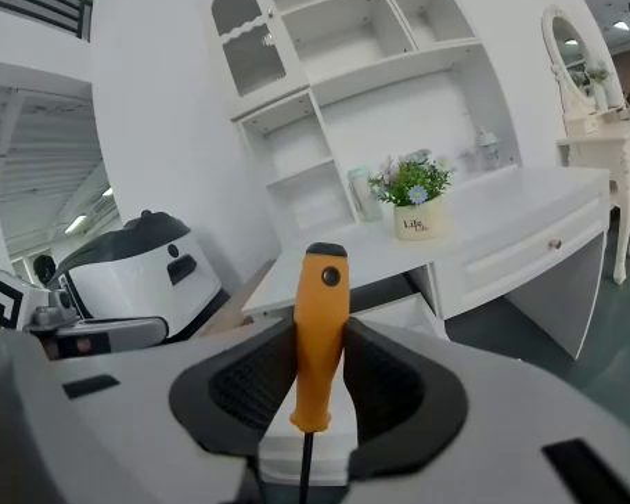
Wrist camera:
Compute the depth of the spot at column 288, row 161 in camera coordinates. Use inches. Approximately 34.3 in.
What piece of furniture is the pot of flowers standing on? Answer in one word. desk
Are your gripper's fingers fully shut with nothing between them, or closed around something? closed around something
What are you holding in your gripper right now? an orange screwdriver
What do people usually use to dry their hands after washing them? a towel
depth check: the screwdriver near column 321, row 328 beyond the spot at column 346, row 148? No.
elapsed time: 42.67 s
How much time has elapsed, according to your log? 42.67 s
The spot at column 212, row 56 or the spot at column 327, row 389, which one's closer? The spot at column 327, row 389 sits closer.
